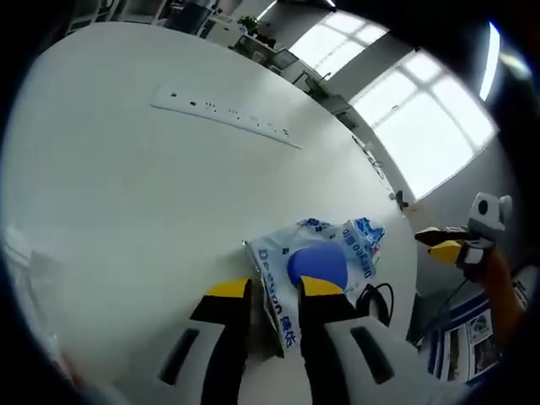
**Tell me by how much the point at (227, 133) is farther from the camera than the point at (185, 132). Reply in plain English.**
The range offset of the point at (227, 133) beyond the point at (185, 132) is 1.9in.

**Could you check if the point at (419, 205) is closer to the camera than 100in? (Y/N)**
Y.

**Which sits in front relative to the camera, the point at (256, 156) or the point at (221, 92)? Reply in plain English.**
Comparing the point at (256, 156) with the point at (221, 92), the nearer to the camera is the point at (256, 156).

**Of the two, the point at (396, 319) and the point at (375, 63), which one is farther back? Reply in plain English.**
Seen from the camera, of the point at (396, 319) and the point at (375, 63) the further one is the point at (375, 63).

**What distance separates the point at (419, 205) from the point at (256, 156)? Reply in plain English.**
The 3D distance between the point at (419, 205) and the point at (256, 156) comes to 90.8in.

